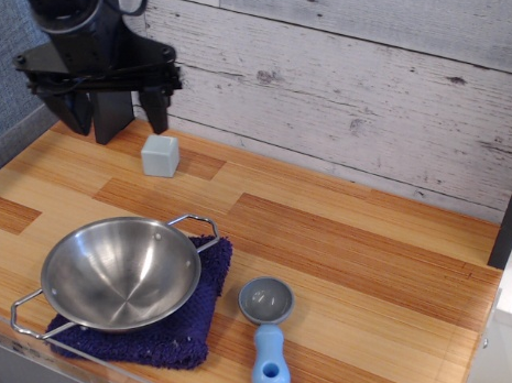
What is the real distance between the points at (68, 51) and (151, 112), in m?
0.067
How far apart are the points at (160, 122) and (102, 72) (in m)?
0.056
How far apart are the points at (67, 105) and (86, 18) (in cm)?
8.5
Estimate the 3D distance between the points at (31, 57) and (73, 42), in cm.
4.9
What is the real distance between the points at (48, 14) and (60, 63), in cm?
5.2
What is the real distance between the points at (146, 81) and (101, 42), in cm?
4.1
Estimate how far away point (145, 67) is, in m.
0.402
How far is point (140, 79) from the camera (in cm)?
42.0
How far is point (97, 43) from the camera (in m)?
0.379
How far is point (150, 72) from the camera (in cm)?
41.3
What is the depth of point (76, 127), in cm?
45.6
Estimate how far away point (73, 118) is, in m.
0.445
